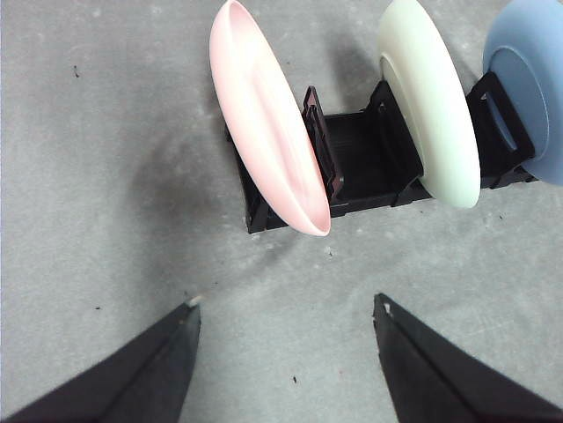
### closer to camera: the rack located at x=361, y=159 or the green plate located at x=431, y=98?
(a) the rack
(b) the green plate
b

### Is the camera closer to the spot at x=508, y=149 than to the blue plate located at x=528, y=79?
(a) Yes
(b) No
b

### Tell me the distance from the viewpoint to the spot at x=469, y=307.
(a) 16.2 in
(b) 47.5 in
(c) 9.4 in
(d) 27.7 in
a

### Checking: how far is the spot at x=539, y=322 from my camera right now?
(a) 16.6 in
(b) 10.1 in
a

